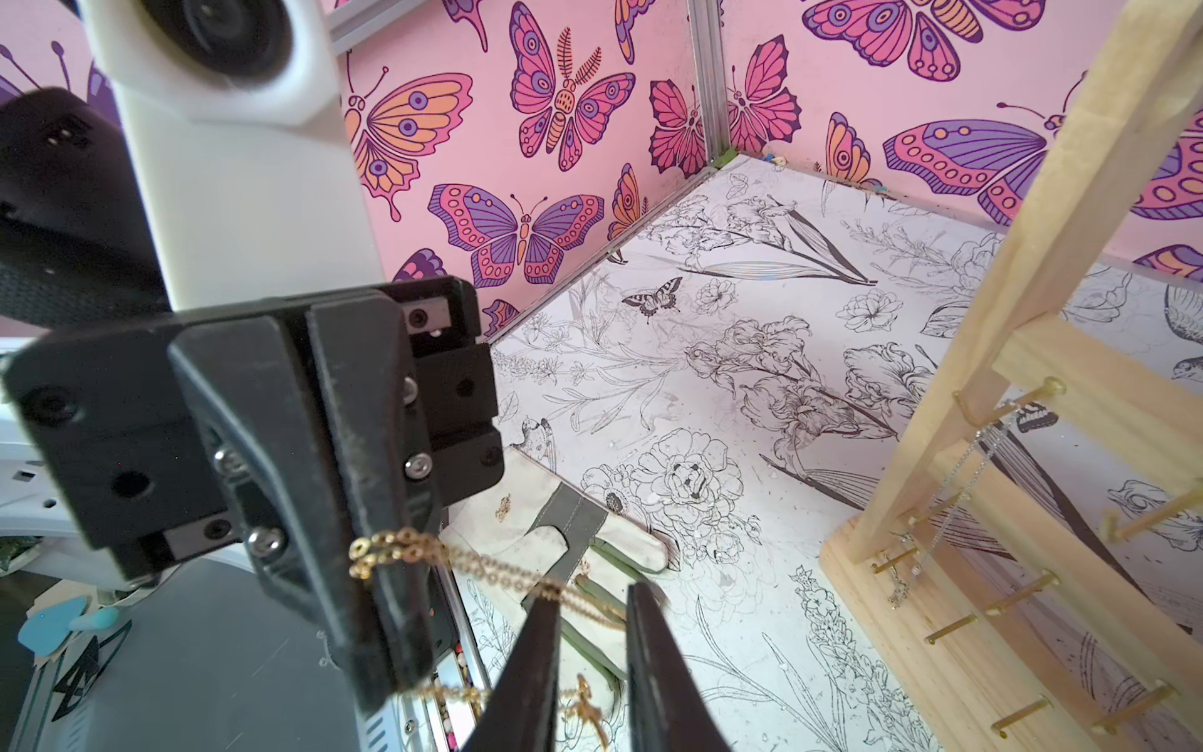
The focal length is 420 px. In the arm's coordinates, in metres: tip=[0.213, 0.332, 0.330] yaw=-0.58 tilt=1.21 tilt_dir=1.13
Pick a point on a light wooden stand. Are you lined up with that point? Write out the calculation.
Light wooden stand: at (987, 685)
Going straight down, the gripper lands at: (737, 724)
Error right in the image ≈ 0.165 m
Error up in the image ≈ 0.015 m
Image right, in the arm's axes = (cos(yaw), sin(yaw)) = (cos(-0.58), sin(-0.58)) = (0.836, -0.548)
Image up, in the arm's axes = (-sin(yaw), cos(yaw)) = (0.548, 0.836)
Move = error right × image right + error up × image up = 0.165 × (0.836, -0.548) + 0.015 × (0.548, 0.836) = (0.146, -0.078) m
New position = tip + move = (0.213, 0.332) + (0.146, -0.078) = (0.359, 0.254) m
Length of the move = √(0.146² + (-0.078)²) = 0.166 m
Lined up (within 0.02 m)? 0.166 ≥ 0.02, so no
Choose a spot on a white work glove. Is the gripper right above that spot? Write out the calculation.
White work glove: at (495, 518)
Going straight down, the gripper lands at: (737, 724)
Error right in the image ≈ -0.230 m
Error up in the image ≈ 0.177 m
Image right, in the arm's axes = (cos(yaw), sin(yaw)) = (cos(-0.58), sin(-0.58)) = (0.836, -0.548)
Image up, in the arm's axes = (-sin(yaw), cos(yaw)) = (0.548, 0.836)
Move = error right × image right + error up × image up = -0.230 × (0.836, -0.548) + 0.177 × (0.548, 0.836) = (-0.095, 0.274) m
New position = tip + move = (0.213, 0.332) + (-0.095, 0.274) = (0.118, 0.606) m
Length of the move = √((-0.095)² + 0.274²) = 0.290 m
Lined up (within 0.02 m)? 0.290 ≥ 0.02, so no
